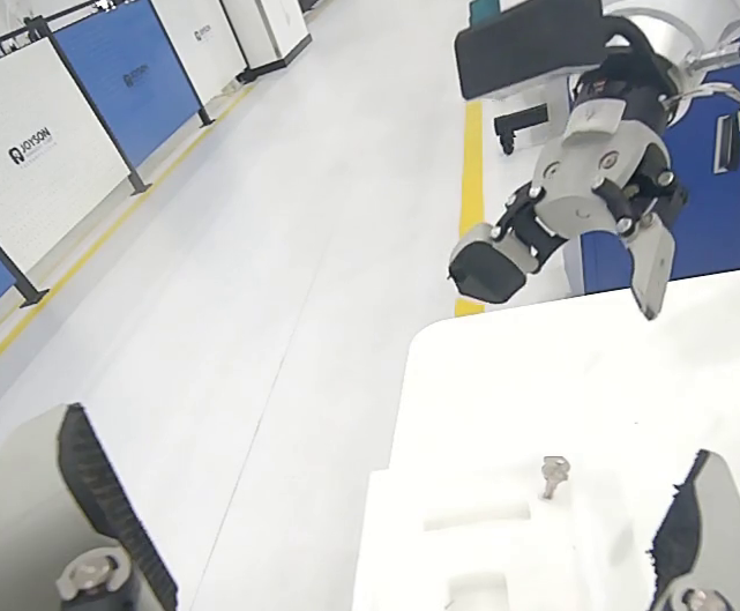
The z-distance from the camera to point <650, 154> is 0.31 m.
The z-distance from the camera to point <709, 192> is 1.15 m.
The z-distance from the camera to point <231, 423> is 1.75 m.
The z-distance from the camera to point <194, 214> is 3.55 m.
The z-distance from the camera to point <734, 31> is 0.35 m.
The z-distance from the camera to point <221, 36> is 5.77 m.
